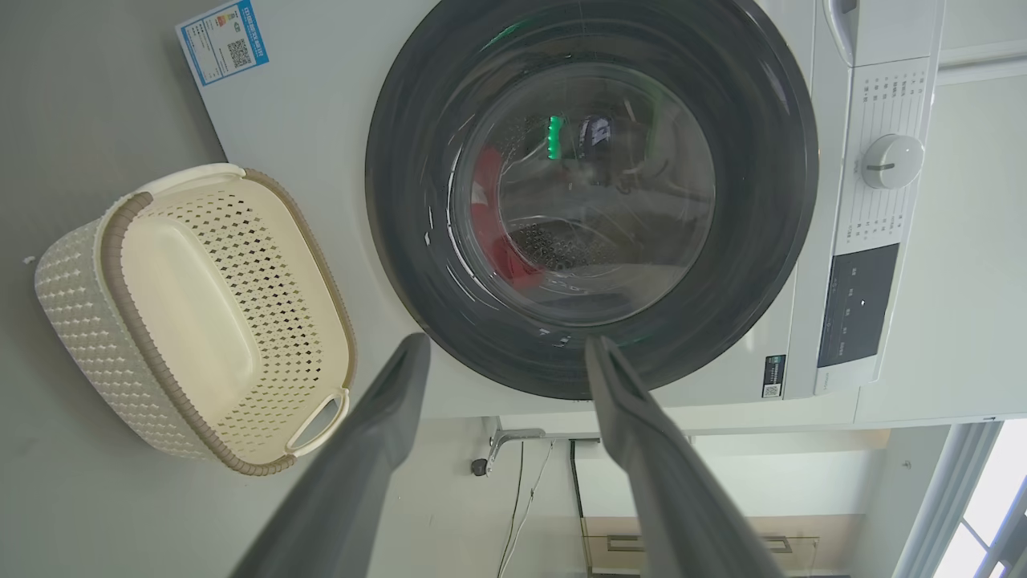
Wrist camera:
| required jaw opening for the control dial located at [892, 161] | 51 mm. |
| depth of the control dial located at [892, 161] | 337 mm. |
